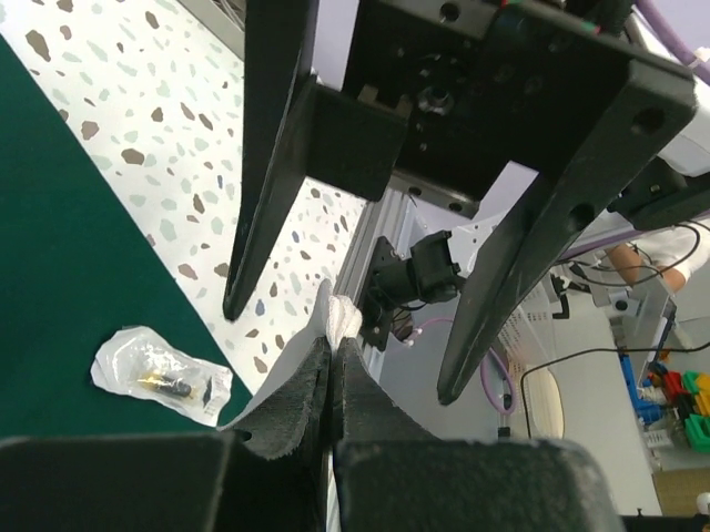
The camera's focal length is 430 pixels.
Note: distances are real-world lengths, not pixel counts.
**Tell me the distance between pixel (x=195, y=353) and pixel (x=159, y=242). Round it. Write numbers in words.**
Four inches

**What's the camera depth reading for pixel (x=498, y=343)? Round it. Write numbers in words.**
Forty-two inches

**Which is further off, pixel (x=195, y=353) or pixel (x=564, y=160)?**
Pixel (x=195, y=353)

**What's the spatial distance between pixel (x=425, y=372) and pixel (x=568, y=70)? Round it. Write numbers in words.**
Twenty-five inches

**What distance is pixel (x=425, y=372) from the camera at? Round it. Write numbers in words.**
Twenty-eight inches

